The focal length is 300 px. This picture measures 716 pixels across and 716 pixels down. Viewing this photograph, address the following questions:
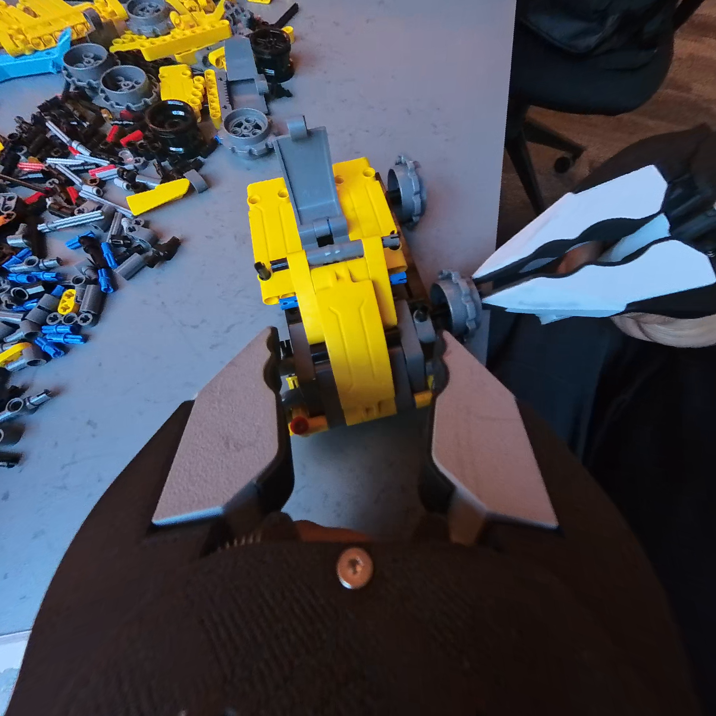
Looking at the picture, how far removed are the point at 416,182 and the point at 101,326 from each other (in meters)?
0.19

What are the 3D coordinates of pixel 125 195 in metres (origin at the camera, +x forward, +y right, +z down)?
(0.196, -0.151, -0.105)

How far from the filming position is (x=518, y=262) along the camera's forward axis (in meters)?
0.15

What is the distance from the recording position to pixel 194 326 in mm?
168

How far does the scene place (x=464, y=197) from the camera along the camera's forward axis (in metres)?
0.21

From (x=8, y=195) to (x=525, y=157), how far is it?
119.0 cm

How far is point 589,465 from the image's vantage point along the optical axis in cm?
23.0

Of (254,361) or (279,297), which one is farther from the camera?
(279,297)

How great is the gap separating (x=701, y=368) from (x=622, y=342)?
6.3 cm

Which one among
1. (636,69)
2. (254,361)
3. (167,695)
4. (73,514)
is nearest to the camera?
(167,695)

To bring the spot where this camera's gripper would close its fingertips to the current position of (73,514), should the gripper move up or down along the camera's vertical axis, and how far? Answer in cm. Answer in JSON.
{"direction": "down", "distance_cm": 8.5}

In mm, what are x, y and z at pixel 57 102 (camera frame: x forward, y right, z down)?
(207, -207, -176)

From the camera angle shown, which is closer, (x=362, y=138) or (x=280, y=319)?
(x=280, y=319)

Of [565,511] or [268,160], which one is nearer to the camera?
[565,511]

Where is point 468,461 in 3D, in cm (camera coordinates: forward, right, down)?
(7.2, 2.6, 2.5)

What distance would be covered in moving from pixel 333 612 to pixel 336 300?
0.320 ft

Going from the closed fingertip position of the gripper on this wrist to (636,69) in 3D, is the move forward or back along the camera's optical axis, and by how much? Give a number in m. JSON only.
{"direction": "forward", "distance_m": 0.495}

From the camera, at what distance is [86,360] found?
0.518ft

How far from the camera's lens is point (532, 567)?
5.2 cm

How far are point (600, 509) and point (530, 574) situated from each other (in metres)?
0.03

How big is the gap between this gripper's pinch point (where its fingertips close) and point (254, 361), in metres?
0.06

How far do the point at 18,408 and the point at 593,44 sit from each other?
1.02 metres

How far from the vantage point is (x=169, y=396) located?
0.15m

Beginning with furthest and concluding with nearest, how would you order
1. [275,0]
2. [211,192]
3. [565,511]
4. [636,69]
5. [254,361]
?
[636,69] > [275,0] > [211,192] > [254,361] > [565,511]

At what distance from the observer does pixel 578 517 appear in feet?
0.20

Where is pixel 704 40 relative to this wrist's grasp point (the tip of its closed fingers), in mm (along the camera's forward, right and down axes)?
(1382, 1771, -1607)

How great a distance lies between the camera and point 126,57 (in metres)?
0.23
